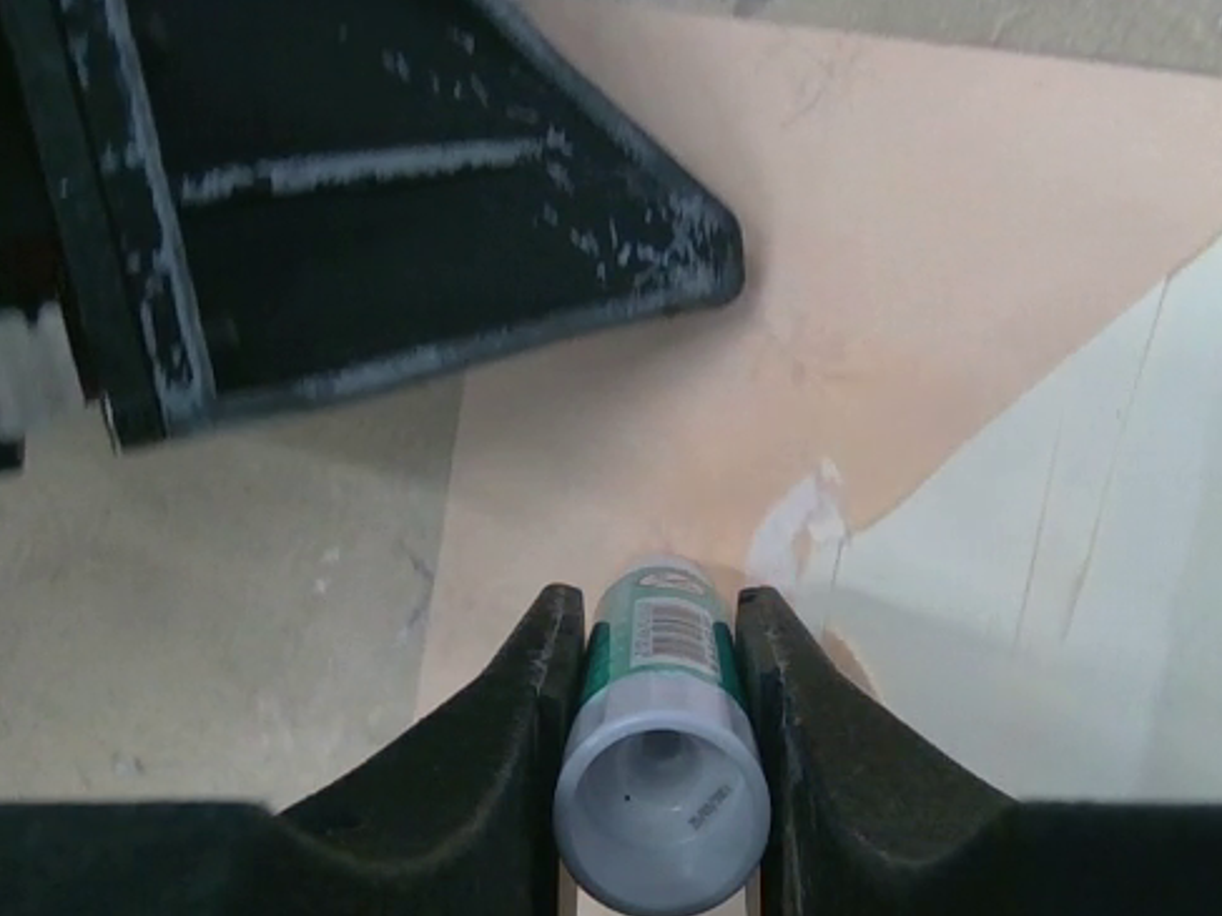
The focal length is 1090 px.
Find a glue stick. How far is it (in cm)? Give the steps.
Pixel: (658, 799)
Edge pixels: (570, 737), (751, 737)
Size in the image = 751 - 570 = 181 px
Physical size: about 1.7 cm
Distance from the camera = focal length * physical size / size in the image = 1090 * 1.7 / 181 = 10.2 cm
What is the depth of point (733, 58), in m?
0.161
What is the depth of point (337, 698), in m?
0.176
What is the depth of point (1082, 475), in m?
0.161
